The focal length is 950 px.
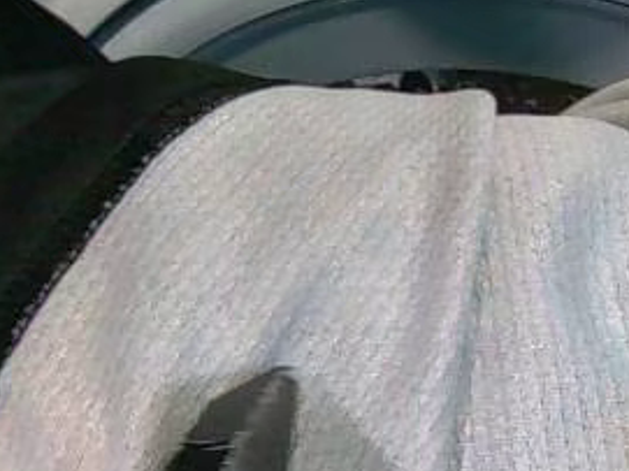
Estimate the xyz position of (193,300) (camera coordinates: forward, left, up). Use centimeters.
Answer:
(12.2, 1.5, -0.8)

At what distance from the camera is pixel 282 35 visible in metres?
0.484

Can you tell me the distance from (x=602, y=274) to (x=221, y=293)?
0.050 metres

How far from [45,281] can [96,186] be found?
0.051 ft

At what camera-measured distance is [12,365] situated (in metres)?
0.120

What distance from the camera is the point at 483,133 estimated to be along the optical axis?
0.450 feet

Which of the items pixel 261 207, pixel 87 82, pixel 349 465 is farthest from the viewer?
pixel 87 82

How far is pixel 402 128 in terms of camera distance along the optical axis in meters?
0.142

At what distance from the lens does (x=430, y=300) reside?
12.0cm

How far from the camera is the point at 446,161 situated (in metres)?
0.135

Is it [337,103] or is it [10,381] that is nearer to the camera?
[10,381]

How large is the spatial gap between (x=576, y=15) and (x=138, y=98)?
376mm

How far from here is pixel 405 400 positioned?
0.370 feet

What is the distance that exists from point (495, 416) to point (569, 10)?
0.403 metres

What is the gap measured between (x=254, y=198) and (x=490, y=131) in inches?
1.43

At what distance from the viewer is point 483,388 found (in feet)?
0.376

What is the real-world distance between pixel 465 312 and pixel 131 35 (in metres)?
0.330

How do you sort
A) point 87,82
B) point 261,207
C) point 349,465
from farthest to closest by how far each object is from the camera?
1. point 87,82
2. point 261,207
3. point 349,465

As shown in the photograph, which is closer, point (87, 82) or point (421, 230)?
point (421, 230)

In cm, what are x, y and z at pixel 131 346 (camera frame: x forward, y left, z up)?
(11.8, 2.2, -1.4)

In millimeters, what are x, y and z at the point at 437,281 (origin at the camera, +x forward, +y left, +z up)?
(121, -16, -6)

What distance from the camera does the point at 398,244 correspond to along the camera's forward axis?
0.126 metres
